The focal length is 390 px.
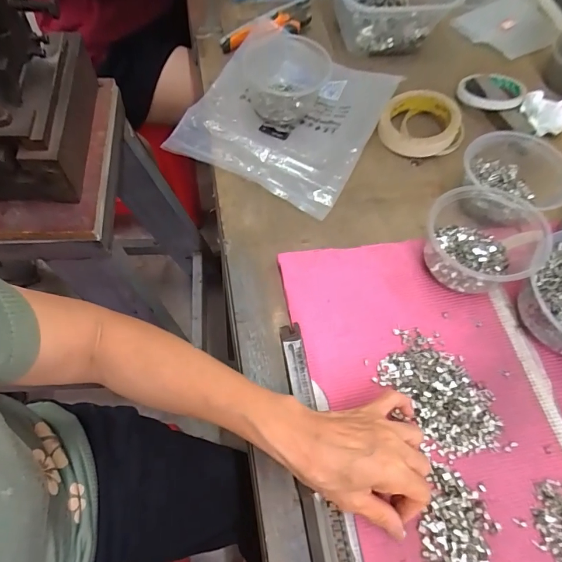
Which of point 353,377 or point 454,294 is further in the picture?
point 454,294

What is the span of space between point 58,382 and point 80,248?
0.254m

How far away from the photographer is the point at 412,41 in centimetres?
64.4

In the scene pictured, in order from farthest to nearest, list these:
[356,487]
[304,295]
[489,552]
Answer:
[304,295] > [489,552] > [356,487]

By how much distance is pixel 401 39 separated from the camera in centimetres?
63.8

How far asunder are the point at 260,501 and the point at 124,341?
18.9 cm

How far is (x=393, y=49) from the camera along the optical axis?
65.0 cm

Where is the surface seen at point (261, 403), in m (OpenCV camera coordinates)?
(-0.018, 0.102, 0.313)

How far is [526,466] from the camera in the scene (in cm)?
36.6

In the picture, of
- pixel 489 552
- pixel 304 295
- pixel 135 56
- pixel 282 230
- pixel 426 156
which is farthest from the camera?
pixel 135 56

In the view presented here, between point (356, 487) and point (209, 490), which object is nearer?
point (356, 487)

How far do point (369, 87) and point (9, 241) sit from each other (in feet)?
1.744

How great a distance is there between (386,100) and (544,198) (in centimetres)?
22.9

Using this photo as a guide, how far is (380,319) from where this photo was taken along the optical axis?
42.4 centimetres

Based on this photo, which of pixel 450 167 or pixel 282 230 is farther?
pixel 450 167

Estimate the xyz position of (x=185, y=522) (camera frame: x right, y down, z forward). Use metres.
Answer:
(-0.133, 0.338, 0.503)

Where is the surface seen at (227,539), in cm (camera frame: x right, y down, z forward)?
(-7.9, 37.9, 53.1)

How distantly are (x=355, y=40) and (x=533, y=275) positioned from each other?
0.449 m

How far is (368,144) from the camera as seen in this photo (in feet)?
1.826

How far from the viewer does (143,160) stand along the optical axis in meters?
0.767

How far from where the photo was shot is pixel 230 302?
0.435 metres

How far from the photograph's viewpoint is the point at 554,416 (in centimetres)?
39.6

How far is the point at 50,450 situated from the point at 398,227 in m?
0.473
